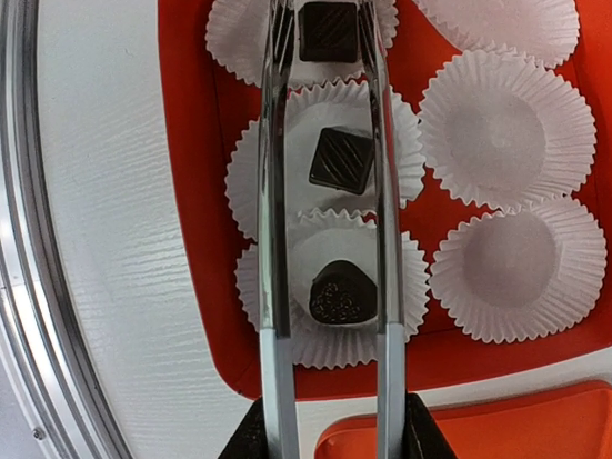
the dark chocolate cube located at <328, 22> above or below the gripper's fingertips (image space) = above
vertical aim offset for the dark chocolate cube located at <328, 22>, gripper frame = up by 4 inches
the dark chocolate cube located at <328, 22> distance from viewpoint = 6 inches
